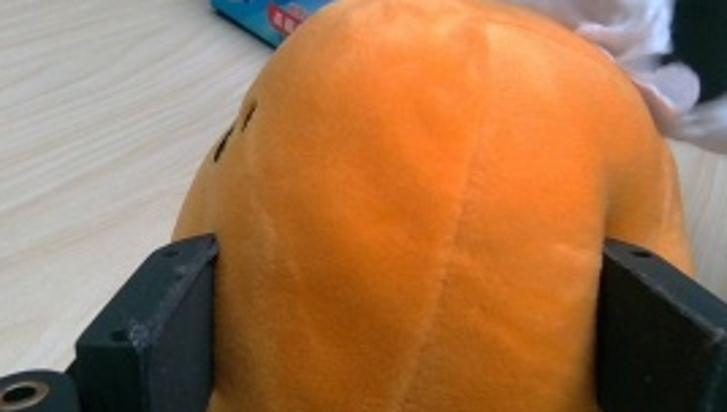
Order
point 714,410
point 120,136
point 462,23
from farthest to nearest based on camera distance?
point 120,136, point 462,23, point 714,410

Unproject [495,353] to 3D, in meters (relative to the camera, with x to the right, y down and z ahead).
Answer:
(0.017, 0.020, 0.078)

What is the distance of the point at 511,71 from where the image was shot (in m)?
0.085

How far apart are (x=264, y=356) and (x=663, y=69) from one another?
0.093 meters

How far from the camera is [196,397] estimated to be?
0.262ft

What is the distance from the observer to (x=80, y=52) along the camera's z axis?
1.040 feet

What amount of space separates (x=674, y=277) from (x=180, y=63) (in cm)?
30.2

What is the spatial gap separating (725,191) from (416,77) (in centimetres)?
34.1

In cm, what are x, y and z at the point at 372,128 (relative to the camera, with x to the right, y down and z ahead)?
(0.1, -1.1, 8.2)

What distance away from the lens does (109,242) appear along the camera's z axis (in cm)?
21.4

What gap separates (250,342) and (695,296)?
59 mm

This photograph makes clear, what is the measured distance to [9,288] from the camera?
18.8cm

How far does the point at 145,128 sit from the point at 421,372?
23.4 centimetres

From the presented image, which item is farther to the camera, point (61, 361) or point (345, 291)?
point (61, 361)

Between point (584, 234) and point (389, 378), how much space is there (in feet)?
0.112

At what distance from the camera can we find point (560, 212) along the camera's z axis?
8.2 centimetres

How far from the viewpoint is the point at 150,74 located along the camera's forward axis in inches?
12.37

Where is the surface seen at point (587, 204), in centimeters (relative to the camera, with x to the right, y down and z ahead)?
(3.2, 0.0, 8.5)

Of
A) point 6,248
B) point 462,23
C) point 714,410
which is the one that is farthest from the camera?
point 6,248

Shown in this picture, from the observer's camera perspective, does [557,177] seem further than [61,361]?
No

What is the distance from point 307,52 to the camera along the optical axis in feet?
0.297

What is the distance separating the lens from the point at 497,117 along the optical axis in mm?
83
